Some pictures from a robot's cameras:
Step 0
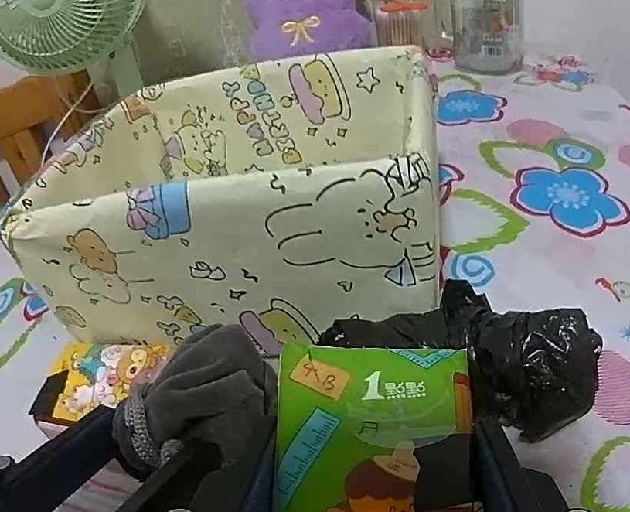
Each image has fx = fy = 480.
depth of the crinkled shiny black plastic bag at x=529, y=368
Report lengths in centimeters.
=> Seen from the camera, the crinkled shiny black plastic bag at x=529, y=368 lies at a depth of 13.6 cm.
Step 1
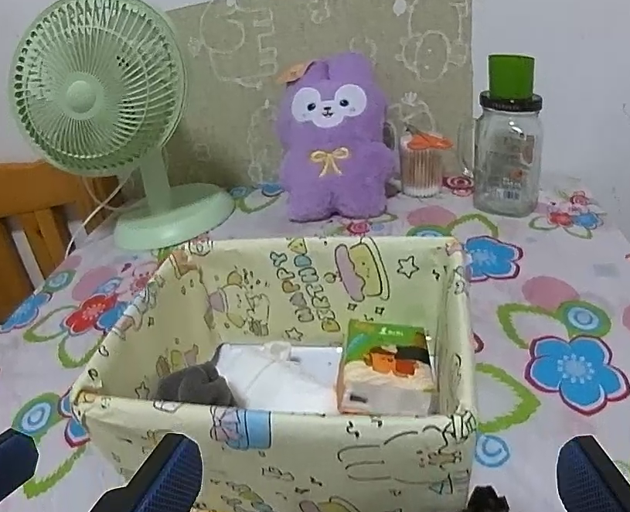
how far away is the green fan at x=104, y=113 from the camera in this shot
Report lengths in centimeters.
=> Measured from the camera, the green fan at x=104, y=113 is 45.6 cm away.
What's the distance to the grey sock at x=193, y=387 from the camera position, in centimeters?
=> The distance between the camera and the grey sock at x=193, y=387 comes out to 24.1 cm.
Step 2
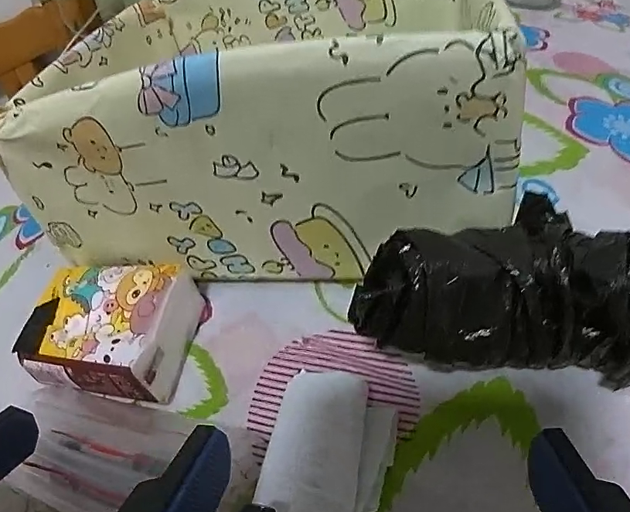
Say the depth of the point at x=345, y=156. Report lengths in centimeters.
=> The z-distance from the camera to the point at x=345, y=156 is 13.9 cm.
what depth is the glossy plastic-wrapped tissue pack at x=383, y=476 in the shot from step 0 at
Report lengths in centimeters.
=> The depth of the glossy plastic-wrapped tissue pack at x=383, y=476 in the shot from step 0 is 9.5 cm.
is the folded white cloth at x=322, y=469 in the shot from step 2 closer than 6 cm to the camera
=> No.
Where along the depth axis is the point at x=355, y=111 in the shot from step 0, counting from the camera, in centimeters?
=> The distance between the camera and the point at x=355, y=111 in the shot from step 0 comes out to 28.4 cm.
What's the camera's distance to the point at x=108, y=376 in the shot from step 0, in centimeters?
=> The z-distance from the camera to the point at x=108, y=376 in the shot from step 0 is 20.4 cm.
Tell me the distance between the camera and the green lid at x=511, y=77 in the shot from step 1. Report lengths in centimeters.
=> By my estimate, the green lid at x=511, y=77 in the shot from step 1 is 46.1 cm from the camera.
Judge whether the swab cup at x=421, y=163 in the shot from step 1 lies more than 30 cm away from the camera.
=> Yes.
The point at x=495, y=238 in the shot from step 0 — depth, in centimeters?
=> Relative to the camera, the point at x=495, y=238 in the shot from step 0 sits at a depth of 25.9 cm.
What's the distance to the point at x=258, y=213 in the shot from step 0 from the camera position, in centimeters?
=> The point at x=258, y=213 in the shot from step 0 lies at roughly 16.3 cm from the camera.
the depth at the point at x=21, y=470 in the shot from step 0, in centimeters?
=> The point at x=21, y=470 in the shot from step 0 lies at roughly 11.1 cm from the camera.
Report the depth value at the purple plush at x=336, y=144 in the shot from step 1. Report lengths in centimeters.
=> Measured from the camera, the purple plush at x=336, y=144 in the shot from step 1 is 54.5 cm away.
